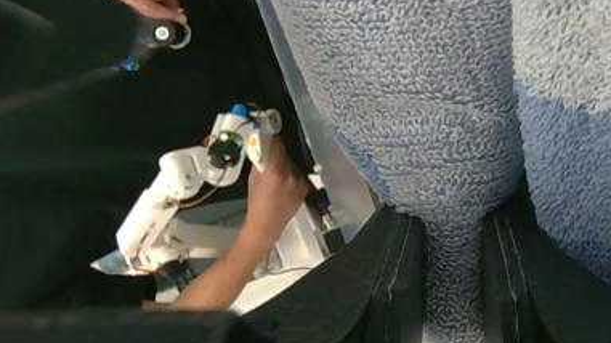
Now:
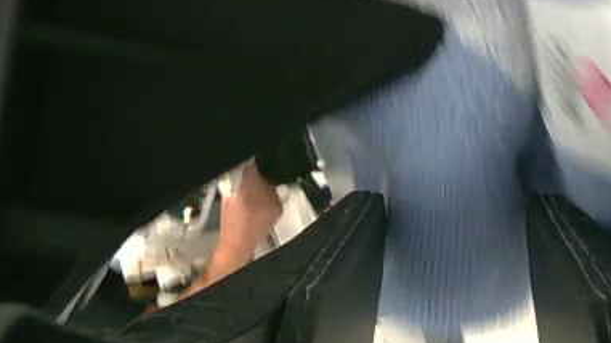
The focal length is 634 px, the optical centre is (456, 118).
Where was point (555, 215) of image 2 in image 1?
on the gripper
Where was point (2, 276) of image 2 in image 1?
out of view
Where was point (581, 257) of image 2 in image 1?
on the gripper
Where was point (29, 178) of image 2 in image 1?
out of view
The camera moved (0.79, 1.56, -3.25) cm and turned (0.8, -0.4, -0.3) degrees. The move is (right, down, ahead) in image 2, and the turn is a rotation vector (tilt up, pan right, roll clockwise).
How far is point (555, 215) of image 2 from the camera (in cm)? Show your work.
In image 1: it moves with the camera, so can't triangulate
Estimated depth ≈ 12.3 cm
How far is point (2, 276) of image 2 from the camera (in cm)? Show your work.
In image 1: out of view, so can't triangulate
Estimated depth ≈ 11.9 cm
